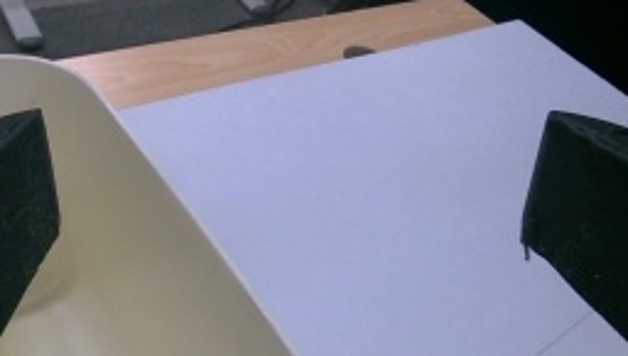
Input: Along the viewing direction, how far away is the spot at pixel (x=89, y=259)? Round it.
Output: Approximately 25 centimeters
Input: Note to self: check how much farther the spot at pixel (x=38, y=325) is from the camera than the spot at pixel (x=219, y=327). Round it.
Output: Approximately 9 centimeters
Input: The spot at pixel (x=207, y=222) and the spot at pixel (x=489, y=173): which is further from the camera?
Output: The spot at pixel (x=489, y=173)
